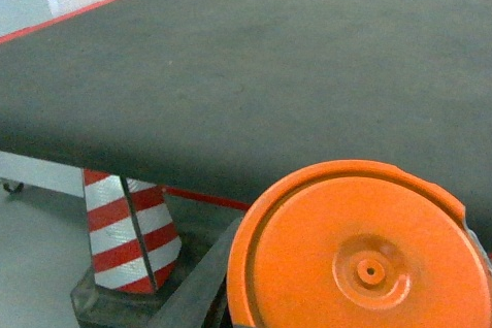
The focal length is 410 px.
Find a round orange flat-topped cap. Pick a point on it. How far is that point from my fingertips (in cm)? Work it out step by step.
Where the fingertips would meet: pixel (322, 226), depth ≈ 10.1 cm
Round orange flat-topped cap: pixel (359, 271), depth ≈ 6.6 cm
Forward = object depth − fingertip depth = 6.6 − 10.1 = -3.5 cm
Right of the fingertips ≈ 0.3 cm
Down from the fingertips ≈ -0.1 cm
Total distance = √(forward² + right² + down²) = √((-3.5)² + 0.3² + (-0.1)²) = 3.5 cm
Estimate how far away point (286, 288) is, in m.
0.07
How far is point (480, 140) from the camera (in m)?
0.58
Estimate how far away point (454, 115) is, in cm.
64.9
